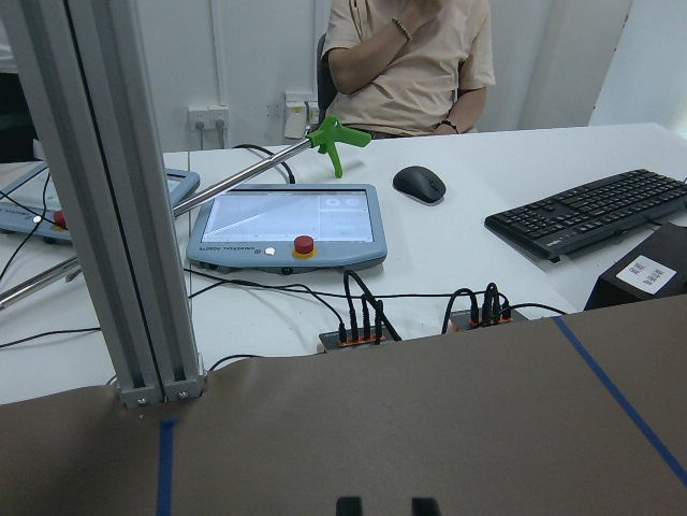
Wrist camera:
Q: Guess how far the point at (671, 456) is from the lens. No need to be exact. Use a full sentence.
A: In this image, the depth of the point at (671, 456) is roughly 411 mm.
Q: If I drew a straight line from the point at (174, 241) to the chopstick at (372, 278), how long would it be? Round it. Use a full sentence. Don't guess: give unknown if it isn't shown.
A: unknown
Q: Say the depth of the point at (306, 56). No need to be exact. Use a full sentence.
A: The distance from the camera to the point at (306, 56) is 2264 mm.
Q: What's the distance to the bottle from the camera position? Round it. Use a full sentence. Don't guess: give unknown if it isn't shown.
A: unknown
